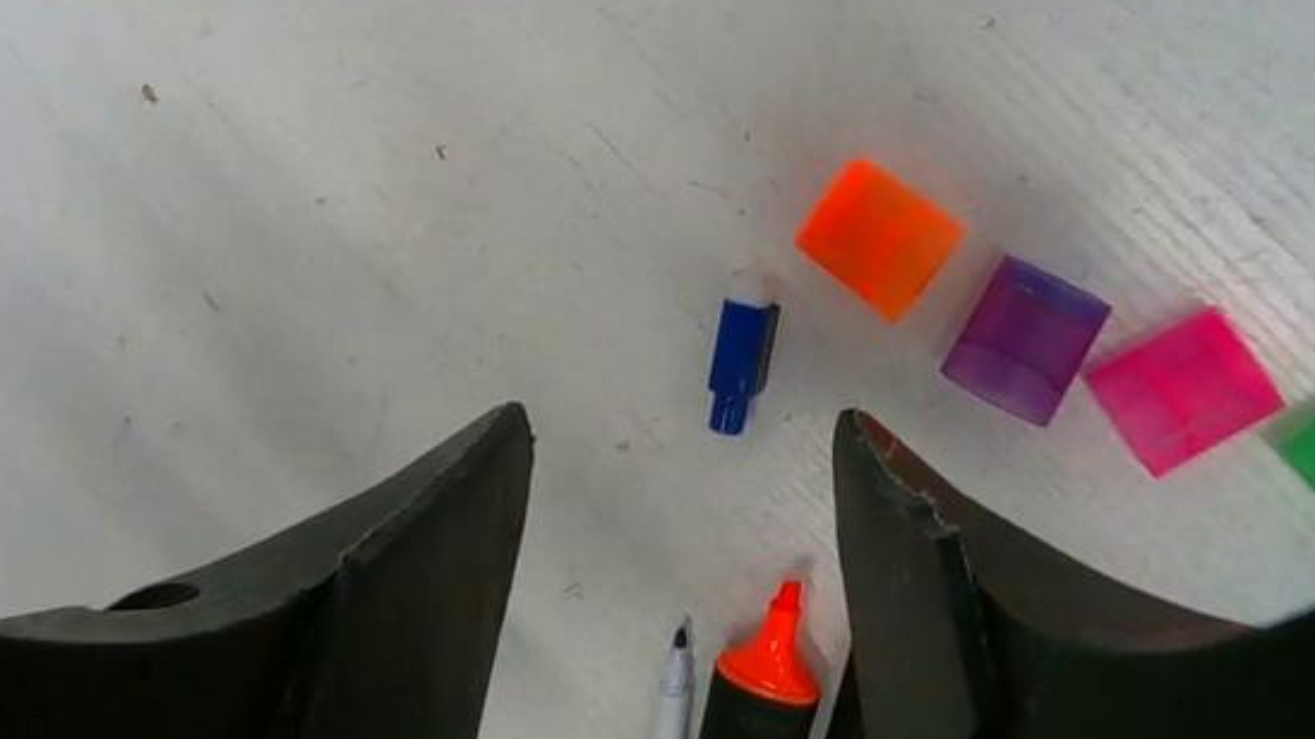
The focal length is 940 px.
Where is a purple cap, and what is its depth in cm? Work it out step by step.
Location: (1030, 332)
Edges: (990, 402), (1059, 278)
Apparent size = sqrt((1059 - 990)^2 + (402 - 278)^2) = 142 px
True size ≈ 3.1 cm
Distance from the camera = focal length * true size / apparent size = 940 * 3.1 / 142 = 20.5 cm
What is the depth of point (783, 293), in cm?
23.4
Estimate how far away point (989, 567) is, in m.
0.086
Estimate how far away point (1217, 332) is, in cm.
19.5
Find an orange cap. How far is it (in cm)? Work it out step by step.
Location: (874, 231)
Edges: (824, 196), (931, 277)
Apparent size = sqrt((931 - 824)^2 + (277 - 196)^2) = 134 px
True size ≈ 3.0 cm
Distance from the camera = focal length * true size / apparent size = 940 * 3.0 / 134 = 21.0 cm
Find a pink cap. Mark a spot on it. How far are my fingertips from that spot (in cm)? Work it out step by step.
Where the fingertips would meet: at (678, 433), depth ≈ 14.9 cm
Pink cap: at (1189, 387), depth ≈ 19.6 cm
Ahead = object depth - fingertip depth = 19.6 - 14.9 = 4.7 cm
Right of the fingertips ≈ 10.5 cm
Down from the fingertips ≈ -0.4 cm
Straight-line distance = sqrt(ahead^2 + right^2 + down^2) = sqrt(4.7^2 + 10.5^2 + (-0.4)^2) = 11.5 cm
